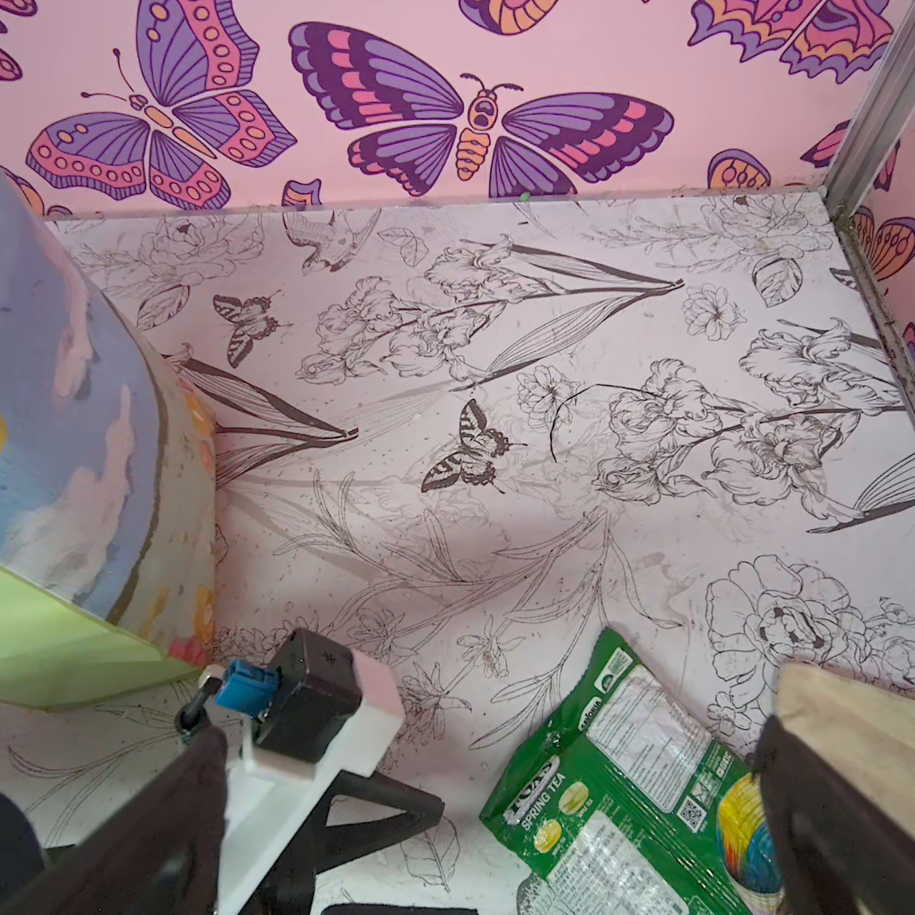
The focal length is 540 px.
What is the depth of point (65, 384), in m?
0.234
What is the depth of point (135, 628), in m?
0.300
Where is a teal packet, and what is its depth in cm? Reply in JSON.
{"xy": [623, 803], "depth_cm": 29.6}
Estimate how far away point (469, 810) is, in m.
0.330
